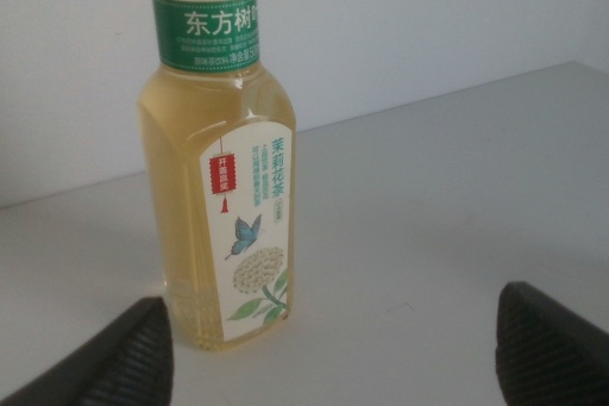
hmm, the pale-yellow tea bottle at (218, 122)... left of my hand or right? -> left
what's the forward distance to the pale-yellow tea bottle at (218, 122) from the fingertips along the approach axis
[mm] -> 104
